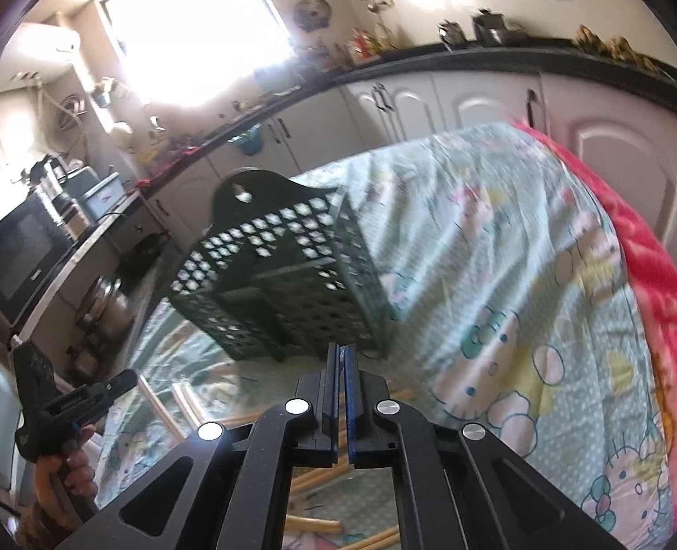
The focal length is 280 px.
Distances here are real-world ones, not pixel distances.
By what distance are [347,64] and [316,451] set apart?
2.088 metres

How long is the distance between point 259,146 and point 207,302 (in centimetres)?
131.2

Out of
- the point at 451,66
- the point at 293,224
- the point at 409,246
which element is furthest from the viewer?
the point at 451,66

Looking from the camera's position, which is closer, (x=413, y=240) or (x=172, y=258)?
(x=413, y=240)

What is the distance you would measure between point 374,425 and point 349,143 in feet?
5.340

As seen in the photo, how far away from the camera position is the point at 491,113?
1.737 feet

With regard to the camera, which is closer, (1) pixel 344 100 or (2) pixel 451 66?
(2) pixel 451 66

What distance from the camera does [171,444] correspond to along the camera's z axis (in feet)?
0.740

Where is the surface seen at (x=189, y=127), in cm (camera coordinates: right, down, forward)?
(-104.1, -103.6, 152.7)

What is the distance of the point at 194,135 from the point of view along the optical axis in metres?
1.573

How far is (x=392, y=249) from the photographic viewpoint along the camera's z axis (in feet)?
1.014

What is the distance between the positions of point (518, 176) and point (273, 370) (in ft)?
1.290

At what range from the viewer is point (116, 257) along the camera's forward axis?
1271 mm

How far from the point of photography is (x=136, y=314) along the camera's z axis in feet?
2.814

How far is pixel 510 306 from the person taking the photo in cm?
19.5

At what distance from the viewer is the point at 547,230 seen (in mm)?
213

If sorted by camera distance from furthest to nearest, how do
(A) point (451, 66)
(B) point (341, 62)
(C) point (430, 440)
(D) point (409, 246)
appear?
(B) point (341, 62), (A) point (451, 66), (D) point (409, 246), (C) point (430, 440)

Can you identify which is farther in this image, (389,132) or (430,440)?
(389,132)

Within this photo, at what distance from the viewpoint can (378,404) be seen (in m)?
0.078

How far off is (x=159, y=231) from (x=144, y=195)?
23.8 cm

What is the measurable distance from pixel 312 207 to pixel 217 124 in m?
1.929

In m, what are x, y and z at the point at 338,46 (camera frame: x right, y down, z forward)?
(-0.008, -1.606, 1.451)

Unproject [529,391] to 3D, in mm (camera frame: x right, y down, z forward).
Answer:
(135, 80, 147)
